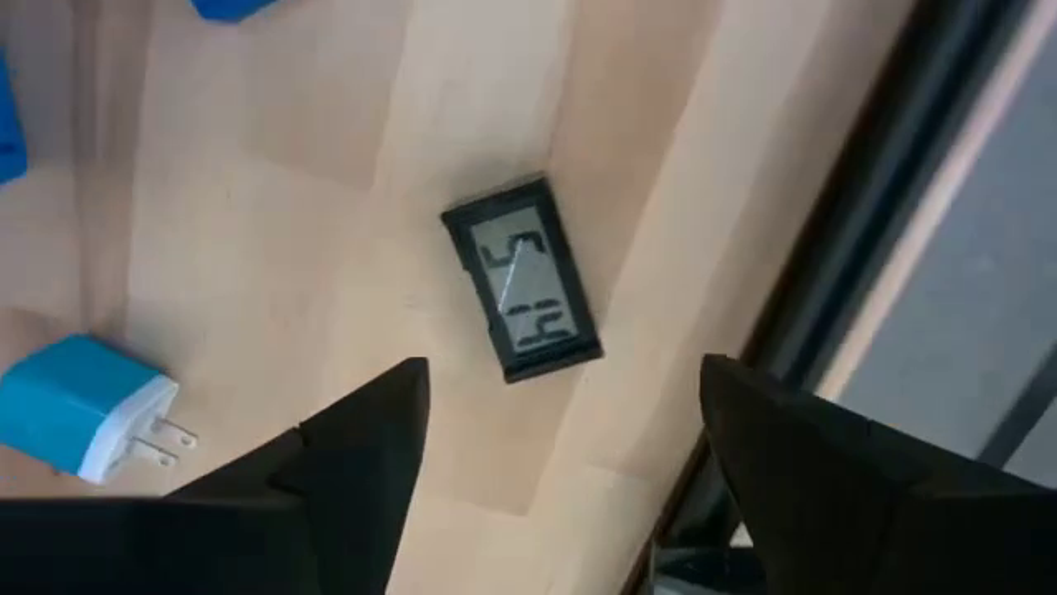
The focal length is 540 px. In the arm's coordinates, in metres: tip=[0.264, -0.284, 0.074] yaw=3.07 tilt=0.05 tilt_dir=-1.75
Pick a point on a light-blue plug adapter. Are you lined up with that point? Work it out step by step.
Light-blue plug adapter: pixel (81, 405)
Where the gripper would land: (557, 283)
Offset right in the image ≈ -0.154 m
Offset up in the image ≈ -0.036 m
Image right, in the arm's axes = (cos(yaw), sin(yaw)) = (cos(3.07), sin(3.07)) = (-0.997, 0.072)
Image up, in the arm's axes = (-sin(yaw), cos(yaw)) = (-0.072, -0.997)
Move = offset right × image right + offset up × image up = -0.154 × (-0.997, 0.072) + (-0.036) × (-0.072, -0.997) = (0.156, 0.025) m
New position = tip + move = (0.264, -0.284) + (0.156, 0.025) = (0.420, -0.259) m
Length of the move = √(0.156² + 0.025²) = 0.158 m
Lined up (within 0.02 m)? 0.158 ≥ 0.02, so no
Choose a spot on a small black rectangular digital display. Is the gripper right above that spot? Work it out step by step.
Small black rectangular digital display: pixel (524, 280)
Where the gripper would land: (557, 283)
Offset right in the image ≈ -0.010 m
Offset up in the image ≈ 0.001 m
Image right, in the arm's axes = (cos(yaw), sin(yaw)) = (cos(3.07), sin(3.07)) = (-0.997, 0.072)
Image up, in the arm's axes = (-sin(yaw), cos(yaw)) = (-0.072, -0.997)
Move = offset right × image right + offset up × image up = -0.010 × (-0.997, 0.072) + 0.001 × (-0.072, -0.997) = (0.010, -0.002) m
New position = tip + move = (0.264, -0.284) + (0.010, -0.002) = (0.274, -0.286) m
Length of the move = √(0.010² + (-0.002)²) = 0.010 m
Lined up (within 0.02 m)? 0.010 < 0.02, so yes
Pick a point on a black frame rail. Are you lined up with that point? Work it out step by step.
Black frame rail: pixel (859, 233)
Where the gripper would land: (557, 283)
Offset right in the image ≈ 0.098 m
Offset up in the image ≈ 0.017 m
Image right, in the arm's axes = (cos(yaw), sin(yaw)) = (cos(3.07), sin(3.07)) = (-0.997, 0.072)
Image up, in the arm's axes = (-sin(yaw), cos(yaw)) = (-0.072, -0.997)
Move = offset right × image right + offset up × image up = 0.098 × (-0.997, 0.072) + 0.017 × (-0.072, -0.997) = (-0.099, -0.010) m
New position = tip + move = (0.264, -0.284) + (-0.099, -0.010) = (0.165, -0.294) m
Length of the move = √((-0.099)² + (-0.010)²) = 0.100 m
Lined up (within 0.02 m)? 0.100 ≥ 0.02, so no
